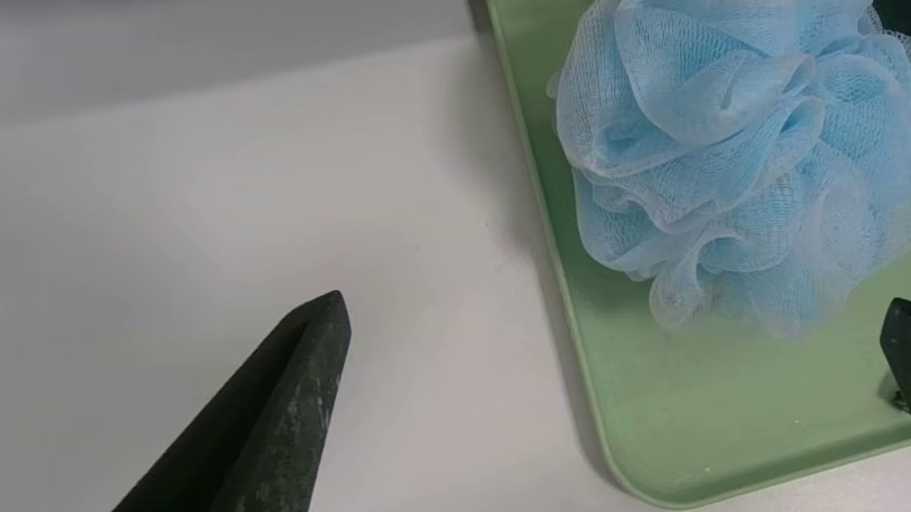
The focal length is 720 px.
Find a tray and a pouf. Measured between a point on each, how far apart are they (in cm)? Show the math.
Tray: pixel (738, 424), depth ≈ 31.6 cm
Pouf: pixel (749, 133), depth ≈ 21.3 cm
Gap across the image ≈ 10.1 cm
Depth gap = 31.6 - 21.3 = 10.3 cm
Distance = sqrt(gap across the image^2 + depth gap^2) = sqrt(10.1^2 + 10.3^2) = 14.4 cm
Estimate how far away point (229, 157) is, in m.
0.306
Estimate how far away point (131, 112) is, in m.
0.304
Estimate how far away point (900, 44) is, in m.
0.237
